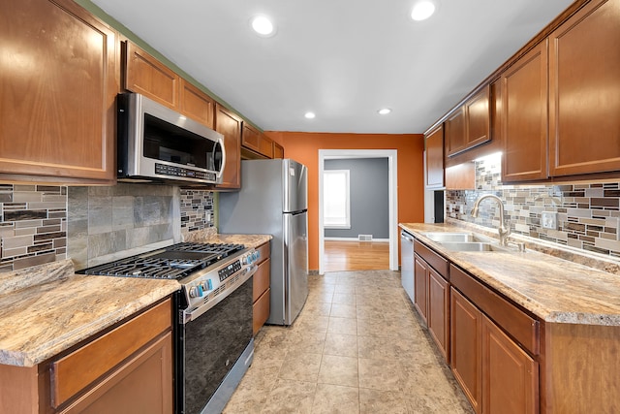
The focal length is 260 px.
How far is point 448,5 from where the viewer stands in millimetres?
1411

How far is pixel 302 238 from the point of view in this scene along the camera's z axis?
3.00 m

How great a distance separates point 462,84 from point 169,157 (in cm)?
259

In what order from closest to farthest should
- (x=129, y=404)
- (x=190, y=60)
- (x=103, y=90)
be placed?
(x=129, y=404) → (x=103, y=90) → (x=190, y=60)

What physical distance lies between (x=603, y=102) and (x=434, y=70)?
4.21 ft

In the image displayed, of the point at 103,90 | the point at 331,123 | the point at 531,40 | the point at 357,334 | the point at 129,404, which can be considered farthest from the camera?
the point at 331,123

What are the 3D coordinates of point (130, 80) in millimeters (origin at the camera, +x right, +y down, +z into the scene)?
(-920, -645, 1318)

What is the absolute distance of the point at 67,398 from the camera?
75 centimetres

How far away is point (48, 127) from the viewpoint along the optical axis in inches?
38.5

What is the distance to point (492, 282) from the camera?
1.21 m

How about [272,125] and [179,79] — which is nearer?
[179,79]

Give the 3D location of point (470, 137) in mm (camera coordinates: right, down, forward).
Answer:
(1409, -613, 2262)

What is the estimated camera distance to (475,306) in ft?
4.62

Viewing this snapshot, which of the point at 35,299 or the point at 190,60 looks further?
the point at 190,60

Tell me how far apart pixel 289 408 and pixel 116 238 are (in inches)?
59.5

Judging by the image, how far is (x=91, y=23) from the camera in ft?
3.71

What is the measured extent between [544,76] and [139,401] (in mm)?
2448

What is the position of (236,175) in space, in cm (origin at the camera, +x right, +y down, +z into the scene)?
(-70, -30, 246)

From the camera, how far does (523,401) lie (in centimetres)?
102

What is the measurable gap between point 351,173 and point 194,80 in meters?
5.05

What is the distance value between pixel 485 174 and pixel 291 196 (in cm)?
194

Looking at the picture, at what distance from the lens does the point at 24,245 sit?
1164mm

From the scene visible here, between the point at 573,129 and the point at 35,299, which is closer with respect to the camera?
the point at 35,299
